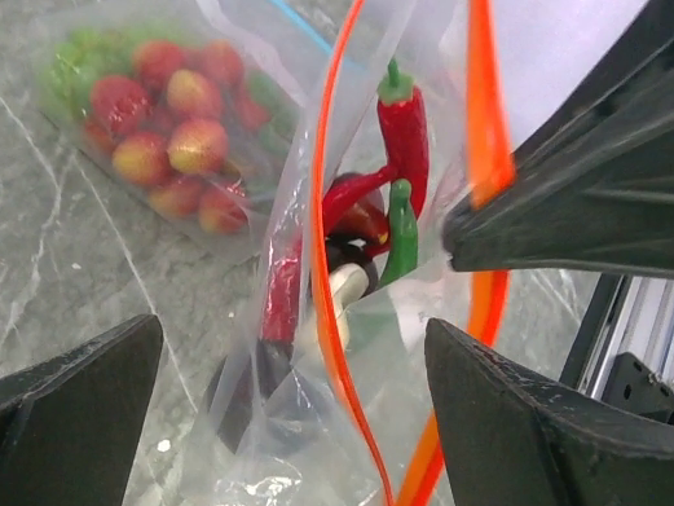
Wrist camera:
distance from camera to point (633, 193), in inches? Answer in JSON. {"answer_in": 5.0}
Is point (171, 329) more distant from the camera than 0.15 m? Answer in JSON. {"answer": true}
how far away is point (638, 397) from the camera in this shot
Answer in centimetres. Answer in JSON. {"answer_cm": 47.0}
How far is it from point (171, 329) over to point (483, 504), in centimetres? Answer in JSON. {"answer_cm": 27.3}
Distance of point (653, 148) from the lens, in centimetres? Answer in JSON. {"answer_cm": 12.0}
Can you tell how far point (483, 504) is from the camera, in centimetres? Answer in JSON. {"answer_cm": 10.1}
